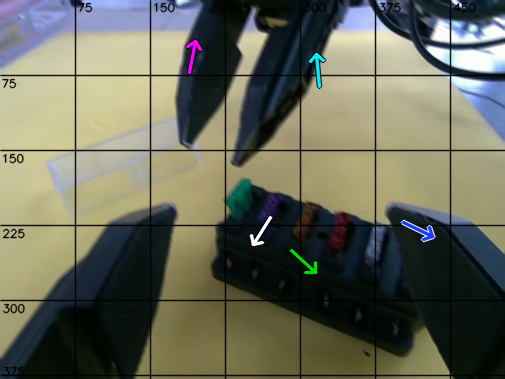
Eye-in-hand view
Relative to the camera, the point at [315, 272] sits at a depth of 0.14 metres.
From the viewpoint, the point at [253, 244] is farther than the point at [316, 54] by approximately 0.03 metres.
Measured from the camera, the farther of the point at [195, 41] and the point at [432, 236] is the point at [195, 41].
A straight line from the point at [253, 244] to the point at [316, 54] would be 0.08 metres long.
